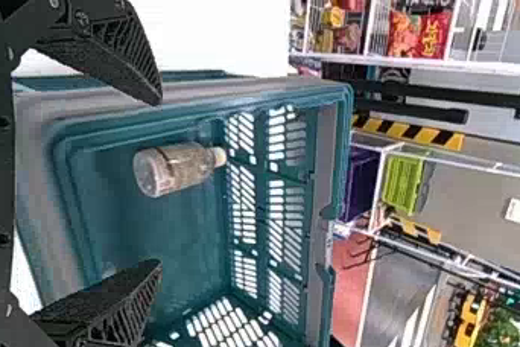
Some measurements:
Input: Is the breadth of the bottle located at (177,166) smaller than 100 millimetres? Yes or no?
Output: yes
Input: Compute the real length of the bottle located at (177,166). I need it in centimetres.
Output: That's around 13.7 centimetres.
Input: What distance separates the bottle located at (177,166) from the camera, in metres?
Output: It's about 0.445 metres away.
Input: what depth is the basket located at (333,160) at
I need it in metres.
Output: The camera is 0.411 metres from the basket located at (333,160).
